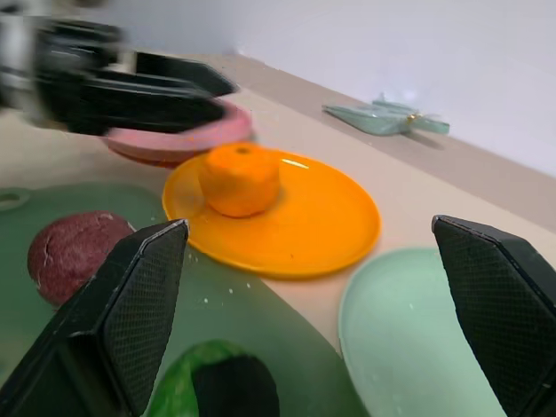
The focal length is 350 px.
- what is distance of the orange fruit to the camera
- 0.279 m.
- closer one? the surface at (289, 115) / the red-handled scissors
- Not found.
